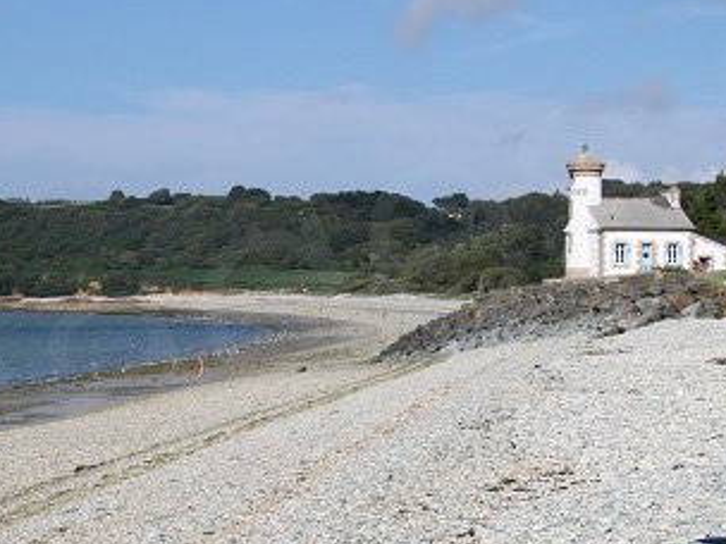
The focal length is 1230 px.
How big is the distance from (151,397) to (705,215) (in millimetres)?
48652

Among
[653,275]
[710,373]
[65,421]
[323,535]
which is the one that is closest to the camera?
[323,535]

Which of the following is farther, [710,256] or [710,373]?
[710,256]

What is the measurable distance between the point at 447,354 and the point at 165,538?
28.3 metres

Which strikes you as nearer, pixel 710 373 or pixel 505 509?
pixel 505 509

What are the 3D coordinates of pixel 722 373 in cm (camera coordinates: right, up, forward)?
(622, -176, 2100)

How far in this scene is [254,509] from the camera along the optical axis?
1447cm

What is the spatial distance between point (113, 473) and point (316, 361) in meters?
29.5

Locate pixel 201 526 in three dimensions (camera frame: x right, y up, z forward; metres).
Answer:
(-1.81, -2.86, 13.92)

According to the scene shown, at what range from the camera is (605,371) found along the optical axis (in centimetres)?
2424

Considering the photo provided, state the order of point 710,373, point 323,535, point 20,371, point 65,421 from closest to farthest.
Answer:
point 323,535 < point 710,373 < point 65,421 < point 20,371

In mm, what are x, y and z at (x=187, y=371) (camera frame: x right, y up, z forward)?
(-6913, -3919, 48912)

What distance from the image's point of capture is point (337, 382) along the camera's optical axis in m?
36.3

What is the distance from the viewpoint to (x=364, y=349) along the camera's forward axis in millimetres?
55800

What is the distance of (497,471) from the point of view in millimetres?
14640

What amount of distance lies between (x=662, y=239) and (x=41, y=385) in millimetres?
30648

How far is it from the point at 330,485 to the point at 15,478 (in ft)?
29.4

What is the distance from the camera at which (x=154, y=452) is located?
76.8 feet

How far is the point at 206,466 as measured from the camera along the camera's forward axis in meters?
19.1

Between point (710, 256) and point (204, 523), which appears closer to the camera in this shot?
point (204, 523)

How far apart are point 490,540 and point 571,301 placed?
33652mm

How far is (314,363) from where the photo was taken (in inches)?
1901

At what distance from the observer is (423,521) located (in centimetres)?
1215
